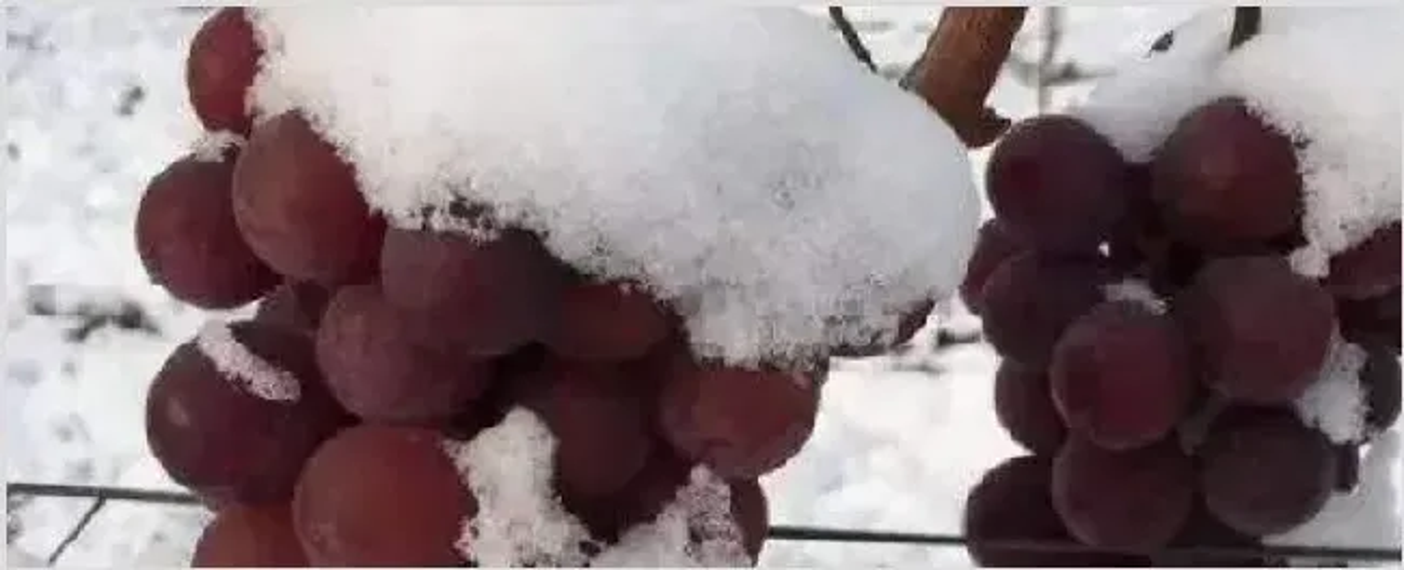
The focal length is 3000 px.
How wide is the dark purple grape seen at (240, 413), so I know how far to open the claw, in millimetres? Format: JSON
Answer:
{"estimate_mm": 23}
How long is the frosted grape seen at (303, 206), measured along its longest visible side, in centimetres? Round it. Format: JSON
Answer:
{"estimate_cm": 2}
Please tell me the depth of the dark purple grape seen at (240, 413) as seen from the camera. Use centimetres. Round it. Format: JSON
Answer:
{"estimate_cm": 39}
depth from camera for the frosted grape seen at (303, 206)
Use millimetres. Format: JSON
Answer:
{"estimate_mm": 369}
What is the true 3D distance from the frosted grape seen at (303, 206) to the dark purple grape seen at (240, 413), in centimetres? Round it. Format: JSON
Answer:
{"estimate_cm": 3}
